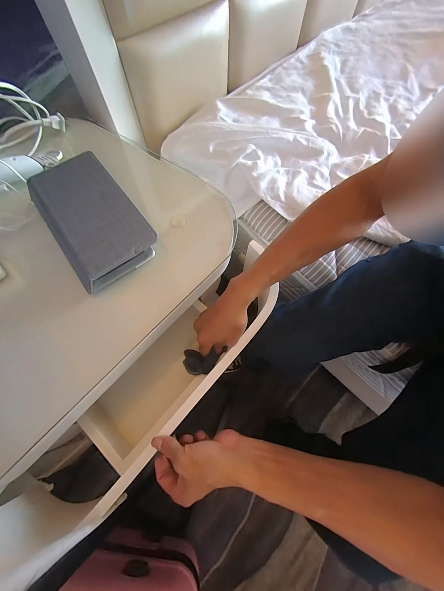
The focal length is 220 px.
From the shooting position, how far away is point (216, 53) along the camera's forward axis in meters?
0.579

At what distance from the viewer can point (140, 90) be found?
506mm

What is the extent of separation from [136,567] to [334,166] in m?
1.006

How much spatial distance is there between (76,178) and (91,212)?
0.084 metres

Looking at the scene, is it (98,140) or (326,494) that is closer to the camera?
(326,494)

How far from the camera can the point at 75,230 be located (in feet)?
1.109

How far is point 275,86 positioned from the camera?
636 mm

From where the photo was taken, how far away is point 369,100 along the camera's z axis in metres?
0.610

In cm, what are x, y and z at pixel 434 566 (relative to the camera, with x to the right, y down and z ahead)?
(19.5, 24.9, 20.6)

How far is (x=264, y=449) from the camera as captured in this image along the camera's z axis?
0.285 metres

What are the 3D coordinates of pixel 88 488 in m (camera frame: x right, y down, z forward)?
(-0.417, 0.602, 0.700)

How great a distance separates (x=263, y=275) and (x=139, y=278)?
20.3cm

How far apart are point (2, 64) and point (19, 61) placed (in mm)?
30

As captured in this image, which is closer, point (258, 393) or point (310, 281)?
point (310, 281)

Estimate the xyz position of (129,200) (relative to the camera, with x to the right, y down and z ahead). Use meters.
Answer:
(-0.148, -0.152, 0.358)

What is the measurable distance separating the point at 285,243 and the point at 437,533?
13.72 inches

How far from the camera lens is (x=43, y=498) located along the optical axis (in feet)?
1.235

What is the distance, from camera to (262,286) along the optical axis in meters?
0.340

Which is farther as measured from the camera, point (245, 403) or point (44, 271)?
point (245, 403)

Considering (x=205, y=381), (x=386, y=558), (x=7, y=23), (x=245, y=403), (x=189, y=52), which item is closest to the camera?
(x=386, y=558)

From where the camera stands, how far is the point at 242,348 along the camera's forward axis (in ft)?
1.221

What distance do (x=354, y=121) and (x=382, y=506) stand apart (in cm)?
77.5

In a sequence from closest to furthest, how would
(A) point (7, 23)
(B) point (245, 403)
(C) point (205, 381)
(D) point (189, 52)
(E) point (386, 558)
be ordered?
(E) point (386, 558)
(C) point (205, 381)
(A) point (7, 23)
(D) point (189, 52)
(B) point (245, 403)
